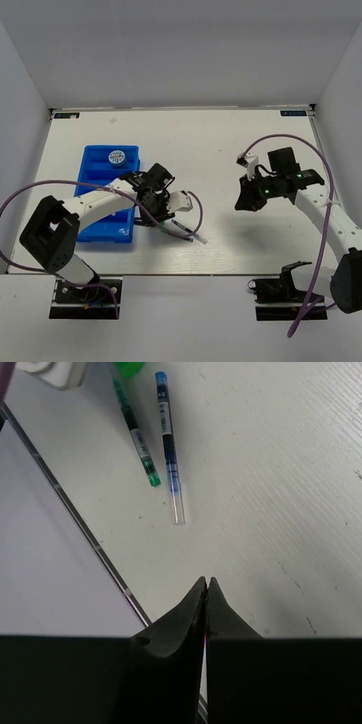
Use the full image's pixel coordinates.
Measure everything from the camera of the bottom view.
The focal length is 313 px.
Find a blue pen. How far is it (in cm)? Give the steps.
Pixel: (169, 449)
Endpoints: (160, 371), (179, 523)
Span in pixels = √((179 − 160)² + (523 − 371)²) = 153 px
Real span ≈ 14.1 cm
Depth = focal length × real span / span in pixels = 313 × 14.1 / 153 = 28.8 cm
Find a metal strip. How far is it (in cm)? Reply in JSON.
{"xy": [82, 526], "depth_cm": 36.6}
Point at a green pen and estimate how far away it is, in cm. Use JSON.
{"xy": [134, 430], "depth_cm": 30.5}
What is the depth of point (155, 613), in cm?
33.4
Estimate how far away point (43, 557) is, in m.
0.404
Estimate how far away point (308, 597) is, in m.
0.259
